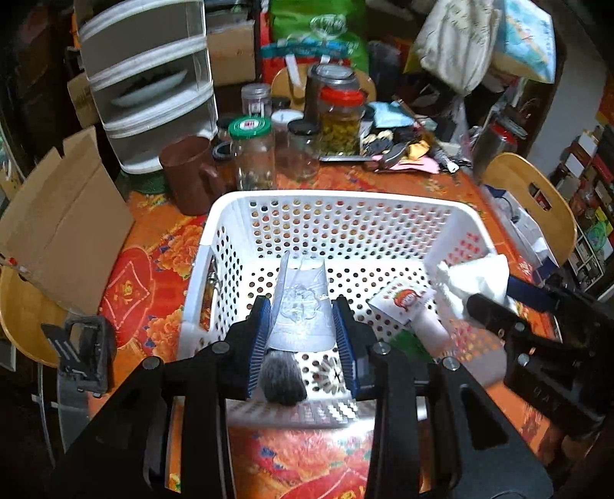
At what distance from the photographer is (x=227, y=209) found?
0.231m

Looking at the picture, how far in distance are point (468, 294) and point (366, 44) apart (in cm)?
99.4

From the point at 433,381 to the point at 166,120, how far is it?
0.436m

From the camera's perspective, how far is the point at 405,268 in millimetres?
321

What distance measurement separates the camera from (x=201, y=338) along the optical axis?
0.542 ft

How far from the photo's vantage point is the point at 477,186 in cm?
47.5

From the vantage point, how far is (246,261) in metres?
0.303

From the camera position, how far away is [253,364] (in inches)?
3.05

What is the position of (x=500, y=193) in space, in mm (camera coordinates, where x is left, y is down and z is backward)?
(-608, -147, -513)

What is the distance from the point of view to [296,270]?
132 millimetres

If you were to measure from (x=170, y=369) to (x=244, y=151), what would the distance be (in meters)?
0.286

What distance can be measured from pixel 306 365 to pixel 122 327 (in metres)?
0.266

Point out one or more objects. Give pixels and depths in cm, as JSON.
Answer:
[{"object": "grey furry ball", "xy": [282, 378], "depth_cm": 19.1}, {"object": "printed white packet", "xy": [403, 301], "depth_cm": 27.8}, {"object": "white perforated basket", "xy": [330, 202], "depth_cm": 24.7}, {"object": "brown cup", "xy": [192, 175], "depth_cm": 31.8}, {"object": "white soft cloth", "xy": [474, 280], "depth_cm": 12.9}]

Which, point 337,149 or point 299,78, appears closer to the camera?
point 337,149

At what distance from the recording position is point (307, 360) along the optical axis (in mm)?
245

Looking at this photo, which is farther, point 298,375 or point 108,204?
point 108,204

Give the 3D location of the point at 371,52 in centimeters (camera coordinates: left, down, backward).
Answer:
(-29.5, -78.6, -71.3)

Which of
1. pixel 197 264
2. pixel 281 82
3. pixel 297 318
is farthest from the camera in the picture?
pixel 281 82
